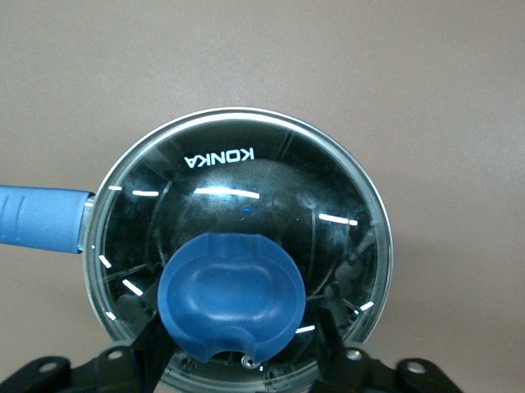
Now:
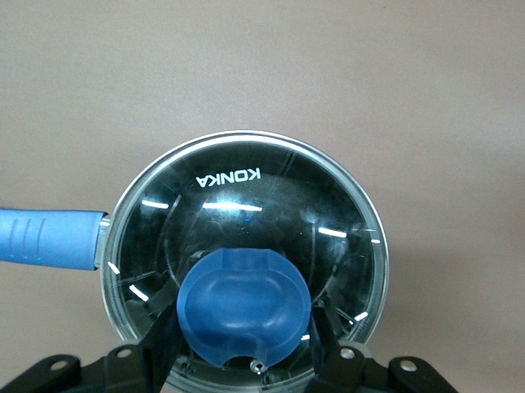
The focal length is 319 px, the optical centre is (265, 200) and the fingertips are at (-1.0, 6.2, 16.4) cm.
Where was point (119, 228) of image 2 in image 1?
[103, 210]
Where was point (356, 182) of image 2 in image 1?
[359, 165]
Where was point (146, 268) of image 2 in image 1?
[131, 256]
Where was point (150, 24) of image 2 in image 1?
out of view
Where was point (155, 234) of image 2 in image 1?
[140, 219]
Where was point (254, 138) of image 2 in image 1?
[249, 116]
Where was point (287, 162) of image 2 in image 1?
[285, 143]
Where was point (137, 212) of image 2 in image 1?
[122, 195]
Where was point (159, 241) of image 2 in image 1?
[149, 230]
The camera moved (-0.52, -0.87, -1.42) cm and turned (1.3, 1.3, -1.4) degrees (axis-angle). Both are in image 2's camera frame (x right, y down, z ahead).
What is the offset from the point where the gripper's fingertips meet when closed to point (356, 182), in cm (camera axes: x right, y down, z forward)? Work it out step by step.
In image 1: (359, 165)
Lens distortion: small
Corrected for the turn = (359, 165) rotated by (-1.3, -1.3, 1.4) degrees = (352, 175)
Shift in y = 175 − 182 = -7 px, too small to triangulate
Depth by eye ≈ 17.6 cm
Right of the camera = (x − centre x) × depth ÷ focal length = (356 − 265) × 17.6 ÷ 319 = 5.0 cm
Down from the camera = (y − centre y) × depth ÷ focal length = (182 − 200) × 17.6 ÷ 319 = -1.0 cm
From the fingertips = (right, down, depth) − fingertips = (5.0, -1.0, 17.6) − (-1.0, 6.2, 16.4) = (6.0, -7.2, 1.2) cm
Between the fingers? no
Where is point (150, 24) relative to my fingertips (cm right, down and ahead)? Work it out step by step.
In image 1: out of view, so can't triangulate
Depth by eye ≈ 25.9 cm
Right of the camera ≈ -9.4 cm
Down from the camera ≈ -14.5 cm
From the fingertips = (right, down, depth) − fingertips = (-9.4, -14.5, 25.9) − (-1.0, 6.2, 16.4) = (-8.4, -20.7, 9.5) cm
Between the fingers? no
